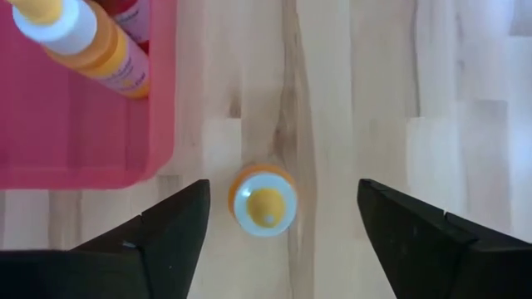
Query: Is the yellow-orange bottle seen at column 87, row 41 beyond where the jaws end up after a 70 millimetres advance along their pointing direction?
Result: no
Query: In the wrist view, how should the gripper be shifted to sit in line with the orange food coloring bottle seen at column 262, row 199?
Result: Translate 12 millimetres to the left and 2 millimetres down.
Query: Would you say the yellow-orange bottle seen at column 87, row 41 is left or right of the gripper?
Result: It's left for the yellow-orange bottle seen at column 87, row 41.
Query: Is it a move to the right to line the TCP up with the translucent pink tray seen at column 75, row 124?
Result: no
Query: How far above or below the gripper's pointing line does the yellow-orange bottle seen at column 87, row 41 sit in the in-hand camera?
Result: Just 59 millimetres up.
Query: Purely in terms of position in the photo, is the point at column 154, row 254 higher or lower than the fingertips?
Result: The point at column 154, row 254 is lower in the photo.
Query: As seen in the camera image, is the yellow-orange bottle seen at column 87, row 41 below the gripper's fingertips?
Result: No.
